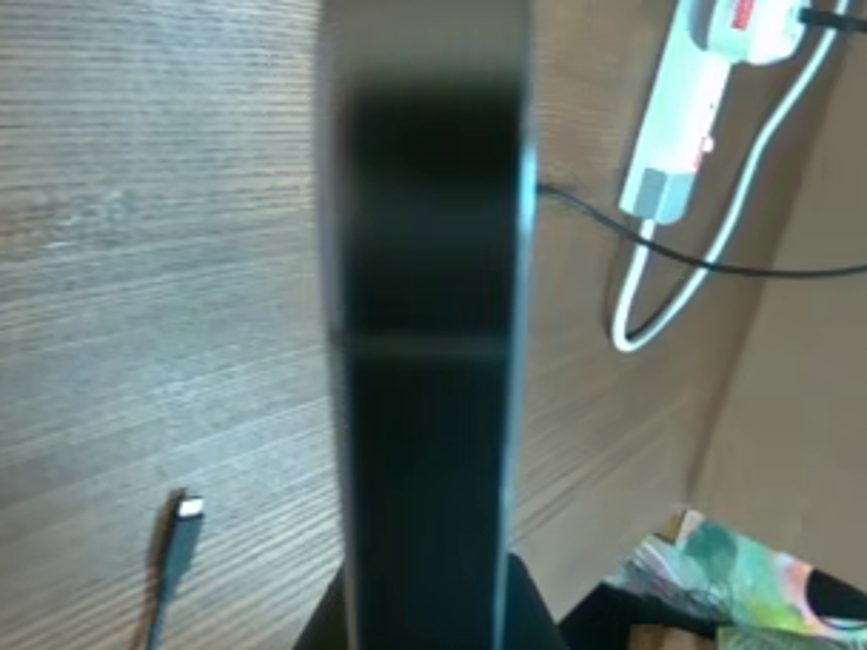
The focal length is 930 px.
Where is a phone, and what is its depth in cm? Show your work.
Position in the image: (429, 186)
Opposite edges: (329, 288), (526, 285)
Apparent size = √((526 - 329)² + (288 - 285)²) = 197 px
Physical size ≈ 1.0 cm
Distance = focal length · physical size / apparent size = 930 · 1.0 / 197 = 4.7 cm
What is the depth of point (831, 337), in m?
0.888
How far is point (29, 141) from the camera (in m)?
0.225
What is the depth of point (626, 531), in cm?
82.5
